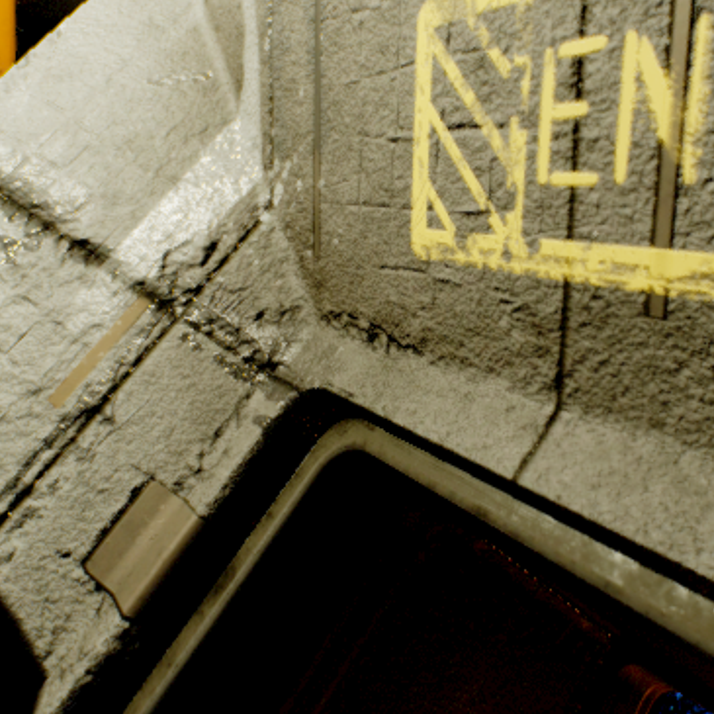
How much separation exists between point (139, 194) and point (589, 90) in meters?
1.12

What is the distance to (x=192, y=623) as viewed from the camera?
1.20 meters

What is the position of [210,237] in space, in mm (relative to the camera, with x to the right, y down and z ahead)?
(-313, -268, 1422)

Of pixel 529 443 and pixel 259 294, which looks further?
pixel 259 294

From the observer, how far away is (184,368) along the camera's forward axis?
1.33 m

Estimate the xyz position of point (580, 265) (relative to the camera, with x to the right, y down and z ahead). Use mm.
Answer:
(272, -112, 722)

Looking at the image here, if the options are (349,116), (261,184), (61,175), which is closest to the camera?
(349,116)

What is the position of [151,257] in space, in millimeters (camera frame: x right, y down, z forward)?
(-437, -224, 1431)

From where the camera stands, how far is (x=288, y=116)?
4.31 ft

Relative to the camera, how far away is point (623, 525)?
2.11 ft

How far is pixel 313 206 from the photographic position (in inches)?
49.8

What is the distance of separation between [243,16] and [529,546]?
1307 mm

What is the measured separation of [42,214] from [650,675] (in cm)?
226

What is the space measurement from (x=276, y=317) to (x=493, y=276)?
59 centimetres

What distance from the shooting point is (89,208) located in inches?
59.2

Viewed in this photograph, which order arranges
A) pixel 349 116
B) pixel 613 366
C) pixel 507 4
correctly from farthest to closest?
1. pixel 349 116
2. pixel 507 4
3. pixel 613 366

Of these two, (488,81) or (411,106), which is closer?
(488,81)

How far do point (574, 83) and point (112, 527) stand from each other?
1.09 metres

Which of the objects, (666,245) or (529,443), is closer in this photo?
(666,245)

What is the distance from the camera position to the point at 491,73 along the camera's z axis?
80cm

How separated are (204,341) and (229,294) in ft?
0.37

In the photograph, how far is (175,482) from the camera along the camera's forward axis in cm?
126

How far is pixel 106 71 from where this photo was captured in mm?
1640
